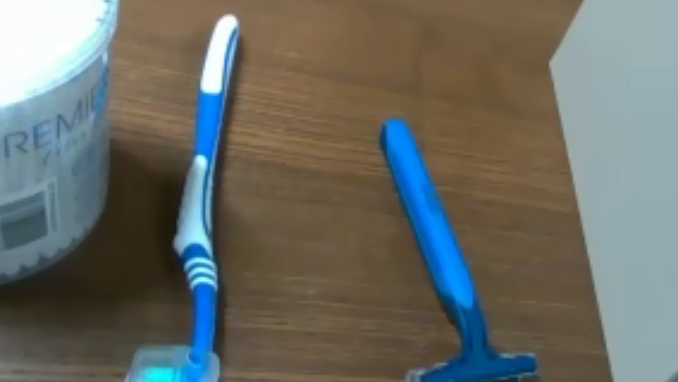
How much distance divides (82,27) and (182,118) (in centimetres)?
9.2

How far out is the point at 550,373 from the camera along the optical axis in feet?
0.86

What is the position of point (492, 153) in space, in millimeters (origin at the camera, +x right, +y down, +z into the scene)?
(66, -16, 322)

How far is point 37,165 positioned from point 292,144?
0.356 ft

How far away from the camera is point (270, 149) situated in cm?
30.0

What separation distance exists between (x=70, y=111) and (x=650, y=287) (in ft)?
0.60

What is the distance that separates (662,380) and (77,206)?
0.18 meters

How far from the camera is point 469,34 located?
37.1 centimetres

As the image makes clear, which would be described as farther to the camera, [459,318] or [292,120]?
[292,120]

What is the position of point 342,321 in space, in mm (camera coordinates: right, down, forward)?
(2, 43, 259)

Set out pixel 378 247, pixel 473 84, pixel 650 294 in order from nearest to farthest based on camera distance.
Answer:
pixel 650 294 < pixel 378 247 < pixel 473 84

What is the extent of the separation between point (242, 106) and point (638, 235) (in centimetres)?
15.7

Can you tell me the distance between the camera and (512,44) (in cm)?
37.4

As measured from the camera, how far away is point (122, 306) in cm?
24.9

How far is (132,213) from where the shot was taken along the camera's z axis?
271 millimetres

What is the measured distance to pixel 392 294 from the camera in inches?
10.58

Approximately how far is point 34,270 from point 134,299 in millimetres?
30

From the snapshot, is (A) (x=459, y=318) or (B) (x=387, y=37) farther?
(B) (x=387, y=37)

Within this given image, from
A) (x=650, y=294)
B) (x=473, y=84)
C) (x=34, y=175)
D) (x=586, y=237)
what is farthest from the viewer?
(x=473, y=84)

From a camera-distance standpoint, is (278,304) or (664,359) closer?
(664,359)

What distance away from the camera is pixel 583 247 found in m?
0.30

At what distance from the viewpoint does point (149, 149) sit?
28.9 cm

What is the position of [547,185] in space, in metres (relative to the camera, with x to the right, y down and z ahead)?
(0.088, -0.002, 0.317)
